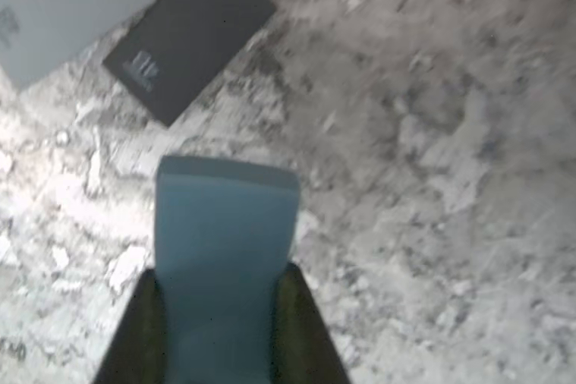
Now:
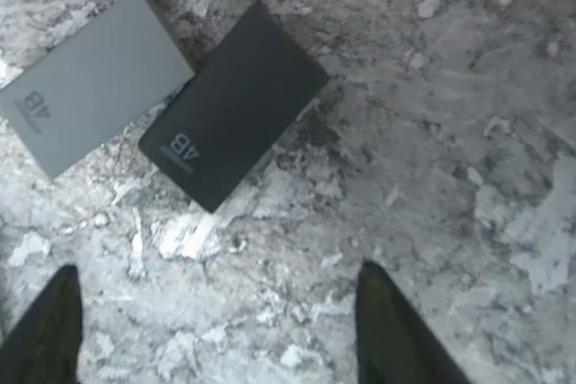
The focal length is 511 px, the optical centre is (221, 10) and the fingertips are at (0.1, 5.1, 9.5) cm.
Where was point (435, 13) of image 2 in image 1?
out of view
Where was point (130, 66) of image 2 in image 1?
out of view
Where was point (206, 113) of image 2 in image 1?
[166, 36]
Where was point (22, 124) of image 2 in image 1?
out of view
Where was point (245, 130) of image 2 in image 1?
[200, 51]
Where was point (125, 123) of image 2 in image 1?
[90, 42]
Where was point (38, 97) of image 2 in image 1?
[10, 13]
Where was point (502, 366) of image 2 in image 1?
[419, 278]
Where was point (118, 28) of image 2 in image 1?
out of view
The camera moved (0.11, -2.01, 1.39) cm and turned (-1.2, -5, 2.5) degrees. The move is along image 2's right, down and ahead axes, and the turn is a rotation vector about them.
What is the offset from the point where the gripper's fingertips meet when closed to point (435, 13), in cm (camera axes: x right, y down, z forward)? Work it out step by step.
In image 1: out of view, so can't triangulate
Depth by eye ≈ 13.2 cm
Right of the camera = (x − centre x) × depth ÷ focal length = (435 − 221) × 13.2 ÷ 511 = 5.5 cm
Down from the camera = (y − centre y) × depth ÷ focal length = (13 − 10) × 13.2 ÷ 511 = 0.1 cm
From the fingertips = (right, down, depth) − fingertips = (5.5, 0.1, 13.2) − (0.1, 5.1, 9.5) = (5.4, -5.0, 3.7) cm
Between the fingers? no
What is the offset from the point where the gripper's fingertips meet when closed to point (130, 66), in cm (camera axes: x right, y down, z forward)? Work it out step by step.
In image 1: out of view, so can't triangulate
Depth by eye ≈ 12.6 cm
Right of the camera = (x − centre x) × depth ÷ focal length = (130 − 221) × 12.6 ÷ 511 = -2.2 cm
Down from the camera = (y − centre y) × depth ÷ focal length = (66 − 10) × 12.6 ÷ 511 = 1.4 cm
From the fingertips = (right, down, depth) − fingertips = (-2.2, 1.4, 12.6) − (0.1, 5.1, 9.5) = (-2.3, -3.7, 3.1) cm
Between the fingers? no
